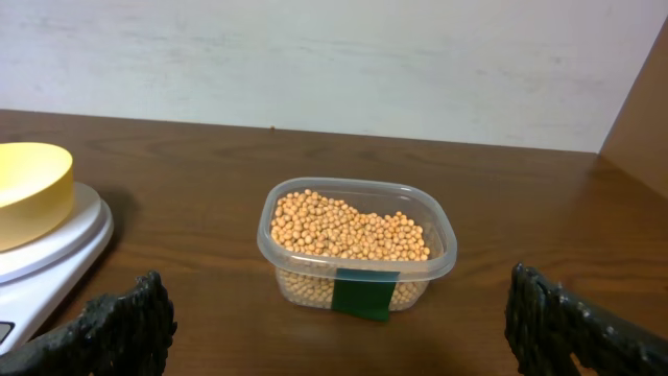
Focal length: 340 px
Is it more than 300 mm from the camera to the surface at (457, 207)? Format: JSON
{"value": true}
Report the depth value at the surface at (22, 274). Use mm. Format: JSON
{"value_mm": 260}
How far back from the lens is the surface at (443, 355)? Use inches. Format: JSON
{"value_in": 10}
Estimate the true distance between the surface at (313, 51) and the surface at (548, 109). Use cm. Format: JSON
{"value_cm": 44}
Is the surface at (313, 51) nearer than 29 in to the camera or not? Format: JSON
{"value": true}
